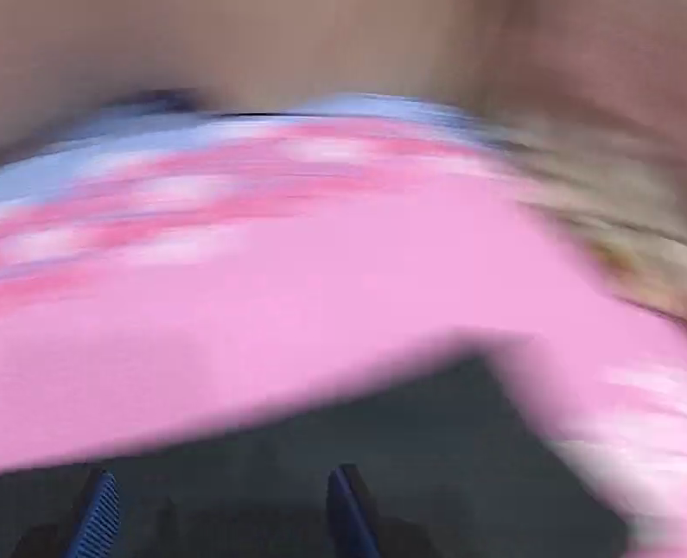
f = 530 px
- What depth does the camera see the surface at x=446, y=519 at? Give it in mm. Tell me briefly.
- Around 149 millimetres.
- Which is closer to the camera if you compare the surface at x=4, y=114 and the pants at x=313, y=458? Tell me briefly.
- Looks like the pants at x=313, y=458.
- what is distance of the surface at x=458, y=426 to the camera
Give it in mm. Tell me briefly.
- Somewhere near 176 millimetres.
- Is the separation between the surface at x=459, y=332 and the camera under 90 millimetres?
- nope
- Between the pants at x=313, y=458 and the surface at x=308, y=277, how far is it? Give it in mm. Tell me briefly.
- Roughly 96 millimetres in a straight line.
- Which is at less depth: the surface at x=308, y=277 or the surface at x=378, y=99? Tell me briefly.
- The surface at x=308, y=277 is in front.
- Between the surface at x=458, y=426 and the surface at x=4, y=114, how far is it? Give it in mm. Tell me briefly.
- They're about 390 millimetres apart.
- Looking at this photo, what's the depth of the surface at x=464, y=79? Give it in mm. Tell me briefly.
- About 435 millimetres.
